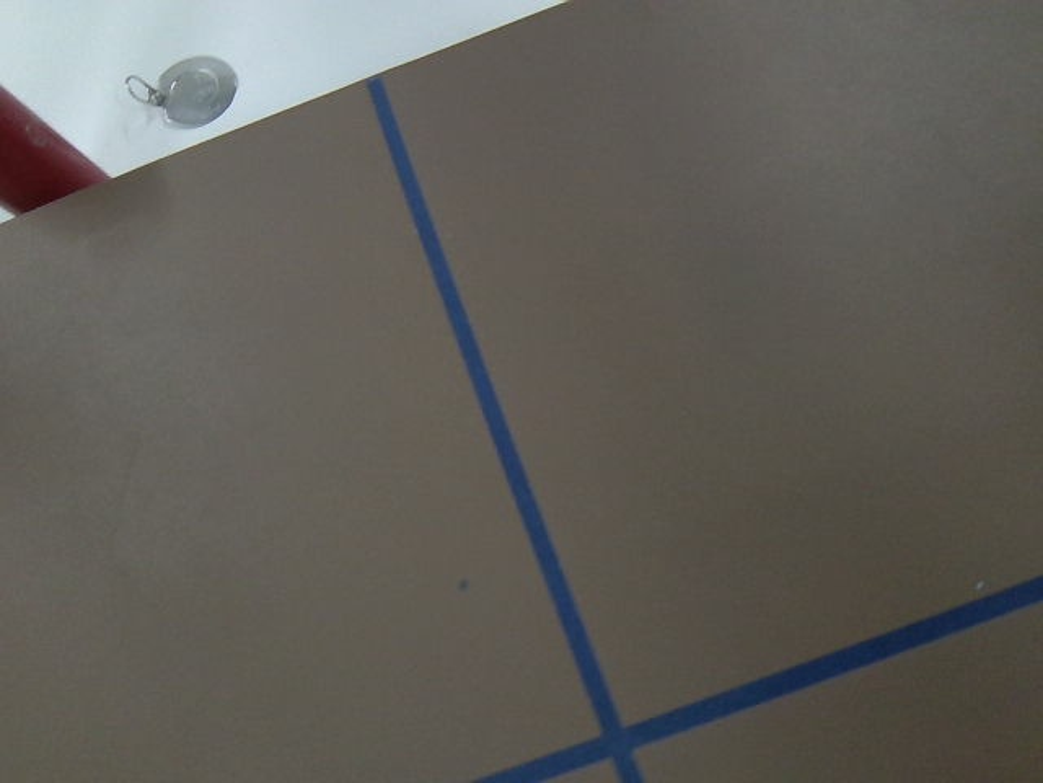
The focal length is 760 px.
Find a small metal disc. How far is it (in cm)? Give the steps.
Position in the image: (198, 92)
Edges: (153, 105), (237, 79)
Size in pixels = sqrt((237 - 153)**2 + (105 - 79)**2) = 88 px
True size ~ 7.0 cm
Depth = focal length * true size / size in pixels = 760 * 7.0 / 88 = 60.5 cm
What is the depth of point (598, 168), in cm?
42.8
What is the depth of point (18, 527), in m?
0.416
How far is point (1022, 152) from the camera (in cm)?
39.7
